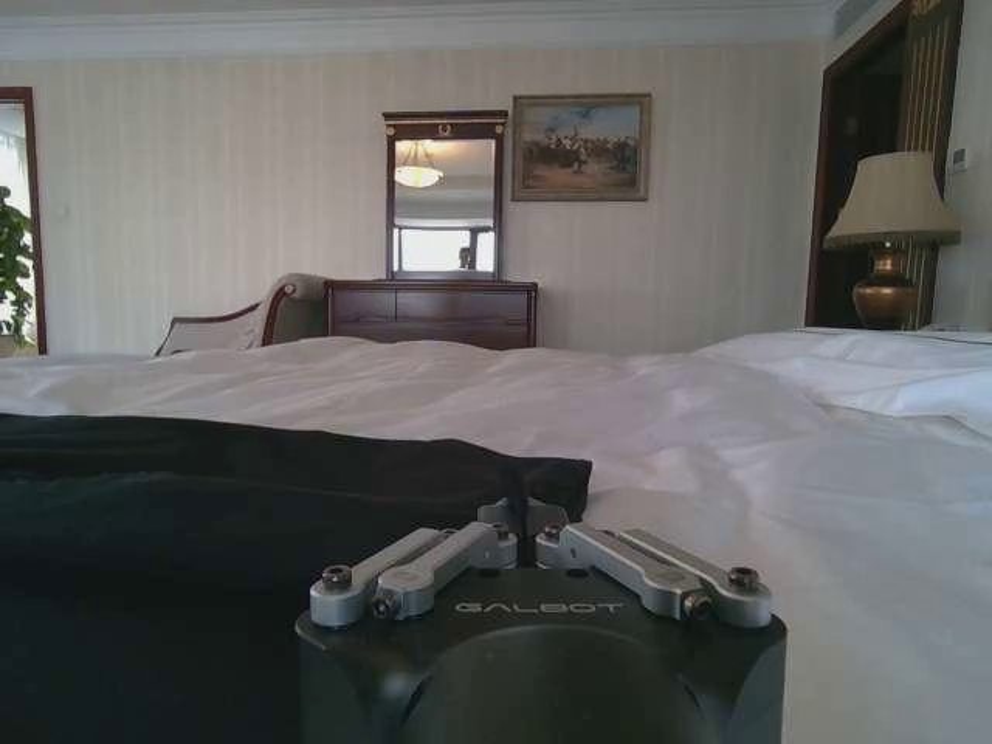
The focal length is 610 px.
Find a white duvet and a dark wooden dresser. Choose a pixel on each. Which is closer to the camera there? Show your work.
White duvet: at (822, 461), depth ≈ 45.4 cm
Dark wooden dresser: at (481, 313), depth ≈ 325.7 cm
Compare the depths: 45.4 < 325.7
Closer: white duvet
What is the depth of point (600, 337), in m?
3.700
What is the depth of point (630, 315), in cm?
366.9
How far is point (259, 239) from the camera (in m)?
3.841
